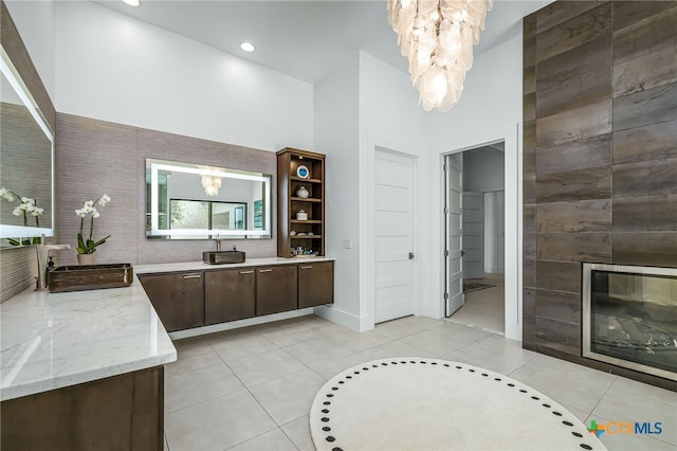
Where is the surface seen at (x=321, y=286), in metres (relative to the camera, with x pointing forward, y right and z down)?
(4.26, -0.24, 0.85)

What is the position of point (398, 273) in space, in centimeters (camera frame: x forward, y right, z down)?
(458, 90, 73)

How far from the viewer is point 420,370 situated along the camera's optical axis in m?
2.81

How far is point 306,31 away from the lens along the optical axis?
367 centimetres

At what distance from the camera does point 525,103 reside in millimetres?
3500

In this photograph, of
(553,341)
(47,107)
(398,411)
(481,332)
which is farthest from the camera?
(481,332)

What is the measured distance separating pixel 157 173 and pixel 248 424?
2.88m

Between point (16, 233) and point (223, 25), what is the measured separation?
308 cm

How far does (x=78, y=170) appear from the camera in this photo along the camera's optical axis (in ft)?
10.2

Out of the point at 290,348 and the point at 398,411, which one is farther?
the point at 290,348

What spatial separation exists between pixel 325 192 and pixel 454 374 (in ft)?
9.55

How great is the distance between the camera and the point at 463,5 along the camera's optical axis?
2.21m

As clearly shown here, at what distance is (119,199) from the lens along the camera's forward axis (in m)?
3.33

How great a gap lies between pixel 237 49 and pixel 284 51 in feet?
2.00

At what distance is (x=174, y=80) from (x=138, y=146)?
94cm

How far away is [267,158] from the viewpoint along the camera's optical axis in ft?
14.5

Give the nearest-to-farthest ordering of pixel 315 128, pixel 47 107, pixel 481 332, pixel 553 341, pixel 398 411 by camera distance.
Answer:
1. pixel 398 411
2. pixel 47 107
3. pixel 553 341
4. pixel 481 332
5. pixel 315 128

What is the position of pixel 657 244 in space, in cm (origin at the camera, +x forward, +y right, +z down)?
(259, 272, 16)

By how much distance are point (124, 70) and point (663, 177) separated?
5361mm

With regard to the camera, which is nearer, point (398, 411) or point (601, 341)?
point (398, 411)

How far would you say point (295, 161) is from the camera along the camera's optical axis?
4547mm

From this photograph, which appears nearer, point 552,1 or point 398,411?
point 398,411

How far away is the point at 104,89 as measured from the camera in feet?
10.8
